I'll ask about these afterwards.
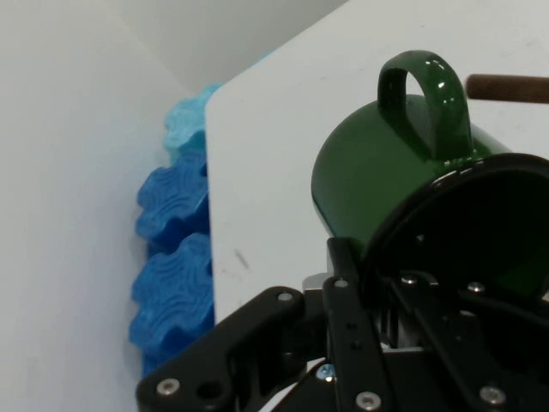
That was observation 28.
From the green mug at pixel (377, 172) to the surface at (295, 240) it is 26 cm.
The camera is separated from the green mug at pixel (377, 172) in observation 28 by 19 cm.
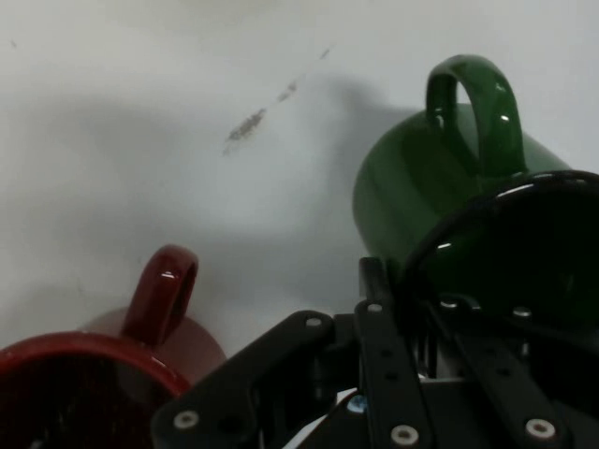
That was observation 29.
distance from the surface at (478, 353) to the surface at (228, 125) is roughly 18 cm
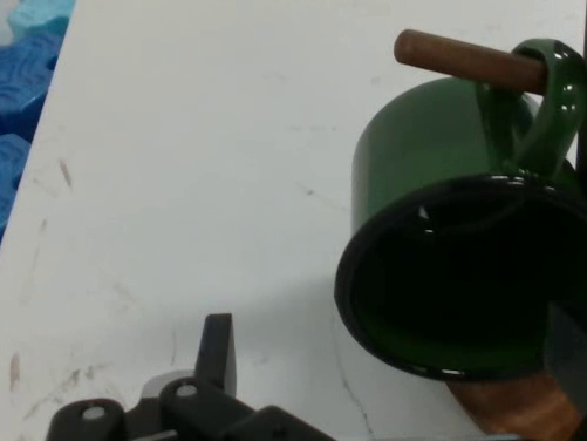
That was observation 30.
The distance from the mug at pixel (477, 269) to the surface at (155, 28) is 38 cm.
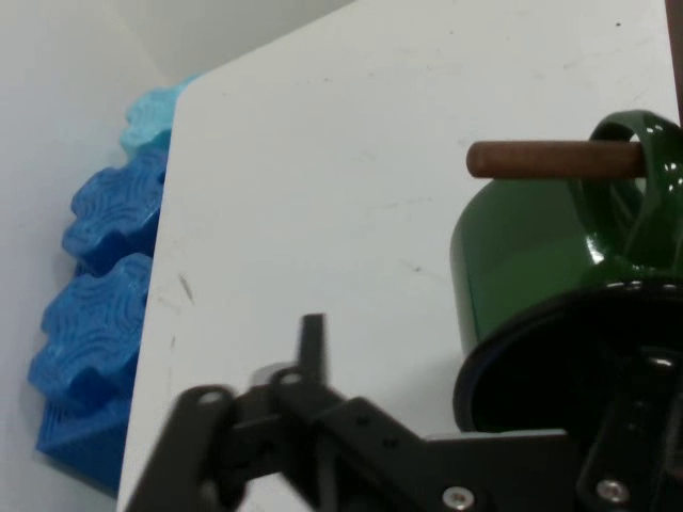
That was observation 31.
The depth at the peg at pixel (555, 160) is 17 cm.
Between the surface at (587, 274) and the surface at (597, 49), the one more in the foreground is the surface at (587, 274).
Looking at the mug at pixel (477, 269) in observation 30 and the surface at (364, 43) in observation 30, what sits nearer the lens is the mug at pixel (477, 269) in observation 30.
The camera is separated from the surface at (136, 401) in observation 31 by 41 cm.
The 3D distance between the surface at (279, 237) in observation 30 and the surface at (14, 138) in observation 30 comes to 27 cm.
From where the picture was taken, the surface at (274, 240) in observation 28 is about 46 cm away.
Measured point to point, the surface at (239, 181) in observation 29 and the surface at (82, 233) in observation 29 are 8 cm apart.
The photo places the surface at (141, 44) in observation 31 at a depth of 97 cm.
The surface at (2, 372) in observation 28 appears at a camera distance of 44 cm.
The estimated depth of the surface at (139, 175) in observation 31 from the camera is 63 cm.
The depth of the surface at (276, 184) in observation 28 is 50 cm.
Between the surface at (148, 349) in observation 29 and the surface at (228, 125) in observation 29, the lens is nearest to the surface at (148, 349) in observation 29.
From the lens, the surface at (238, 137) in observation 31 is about 55 cm away.
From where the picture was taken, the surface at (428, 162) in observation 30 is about 23 cm away.
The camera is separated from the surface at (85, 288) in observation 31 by 55 cm.
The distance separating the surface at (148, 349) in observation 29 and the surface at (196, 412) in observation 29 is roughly 8 cm.
